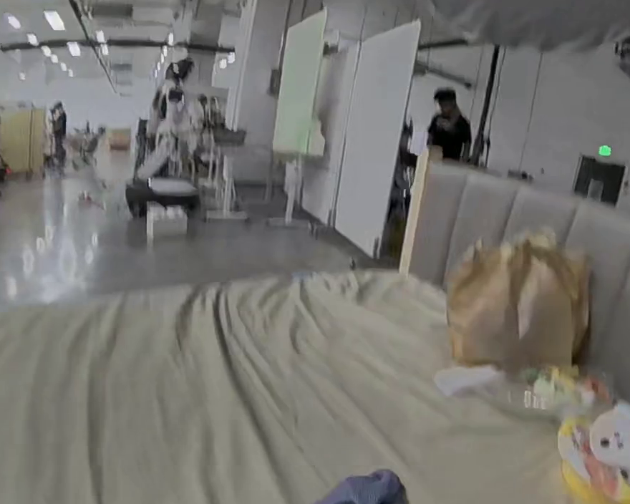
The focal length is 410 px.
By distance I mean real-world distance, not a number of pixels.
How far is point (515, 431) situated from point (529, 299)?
22.6 cm

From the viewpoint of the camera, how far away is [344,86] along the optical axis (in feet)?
10.926

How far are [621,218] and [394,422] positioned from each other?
1.900ft

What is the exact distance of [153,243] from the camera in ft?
9.630

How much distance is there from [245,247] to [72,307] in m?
2.306

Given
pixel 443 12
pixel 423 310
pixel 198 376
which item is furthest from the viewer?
pixel 443 12

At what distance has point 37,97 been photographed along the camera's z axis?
5005 millimetres

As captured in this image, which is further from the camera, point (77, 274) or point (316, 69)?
point (316, 69)

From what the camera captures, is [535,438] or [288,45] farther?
[288,45]

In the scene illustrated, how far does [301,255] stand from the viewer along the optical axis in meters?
2.982

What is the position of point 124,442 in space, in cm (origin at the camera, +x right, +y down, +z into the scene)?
(-23.5, 21.5, 42.0)

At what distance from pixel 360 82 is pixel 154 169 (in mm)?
2095

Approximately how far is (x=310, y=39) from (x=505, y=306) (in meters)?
3.603

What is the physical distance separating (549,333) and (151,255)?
2569mm

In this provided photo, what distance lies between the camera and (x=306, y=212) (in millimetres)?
4188

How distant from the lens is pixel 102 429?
0.436 meters

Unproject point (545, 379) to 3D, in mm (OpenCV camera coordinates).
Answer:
(365, 193, 552)

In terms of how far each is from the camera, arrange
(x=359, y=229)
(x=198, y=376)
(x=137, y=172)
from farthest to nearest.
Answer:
(x=137, y=172) > (x=359, y=229) > (x=198, y=376)

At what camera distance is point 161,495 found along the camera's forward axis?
35.7cm

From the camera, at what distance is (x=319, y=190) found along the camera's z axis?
3.760m

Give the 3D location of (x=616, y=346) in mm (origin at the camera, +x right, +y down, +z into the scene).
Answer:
(561, 157, 607)

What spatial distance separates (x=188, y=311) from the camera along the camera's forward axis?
0.780 m
